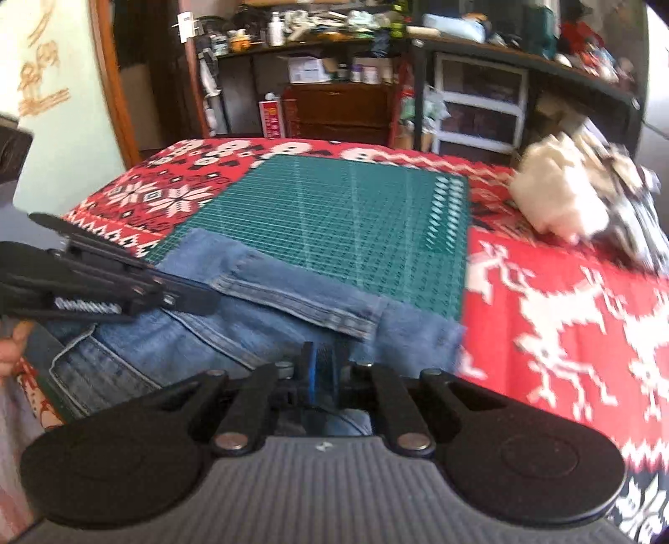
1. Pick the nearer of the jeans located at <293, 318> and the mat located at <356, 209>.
jeans
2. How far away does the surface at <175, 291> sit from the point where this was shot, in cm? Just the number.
17.7
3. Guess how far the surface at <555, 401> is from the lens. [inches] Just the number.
5.7
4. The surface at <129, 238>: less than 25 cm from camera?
No
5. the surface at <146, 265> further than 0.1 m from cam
Yes
